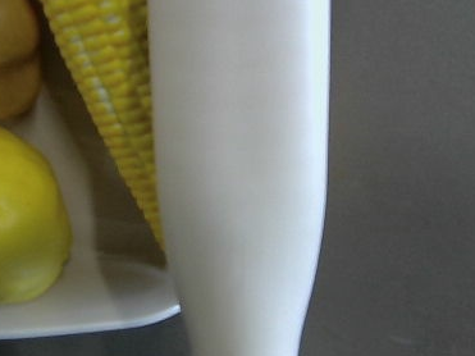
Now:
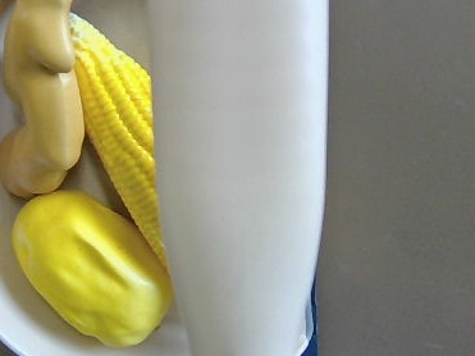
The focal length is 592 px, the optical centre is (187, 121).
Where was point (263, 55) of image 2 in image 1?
moved
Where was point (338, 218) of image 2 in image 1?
hidden
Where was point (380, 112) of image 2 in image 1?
out of view
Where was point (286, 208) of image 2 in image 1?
moved
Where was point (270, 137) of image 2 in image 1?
moved
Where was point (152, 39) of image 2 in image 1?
moved
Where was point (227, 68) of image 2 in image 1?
moved
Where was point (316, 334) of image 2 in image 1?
hidden
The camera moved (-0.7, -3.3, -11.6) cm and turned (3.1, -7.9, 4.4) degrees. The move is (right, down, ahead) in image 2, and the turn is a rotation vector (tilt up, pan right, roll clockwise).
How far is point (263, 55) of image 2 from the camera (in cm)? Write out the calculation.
In image 1: it moved, so can't triangulate
Depth by eye ~ 10.3 cm
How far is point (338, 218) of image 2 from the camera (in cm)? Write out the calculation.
In image 1: hidden, so can't triangulate
Depth by eye ~ 32.7 cm
